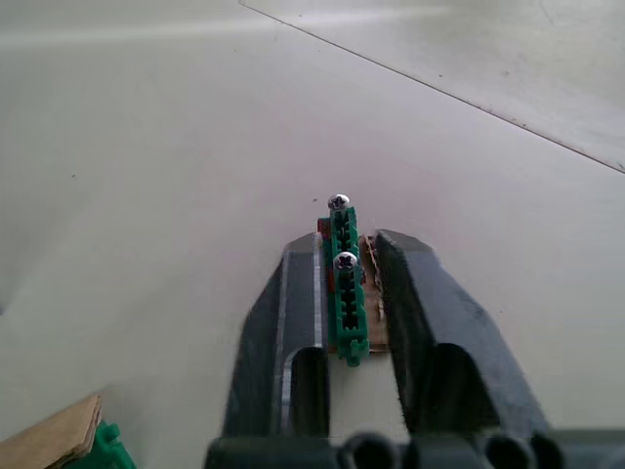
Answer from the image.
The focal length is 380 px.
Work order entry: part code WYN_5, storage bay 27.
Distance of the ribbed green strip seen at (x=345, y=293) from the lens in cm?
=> around 11.8 cm
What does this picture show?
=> A dark two-jawed gripper holds a green plastic piece with two screws in it above a pale surface, with another green and tan piece at the lower left.
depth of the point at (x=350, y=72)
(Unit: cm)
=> around 21.6 cm
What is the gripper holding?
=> A green plastic piece with two screws
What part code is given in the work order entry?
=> The part code is WYN_5.
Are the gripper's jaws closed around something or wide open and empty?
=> Closed around something
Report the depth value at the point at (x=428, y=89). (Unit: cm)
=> around 21.0 cm
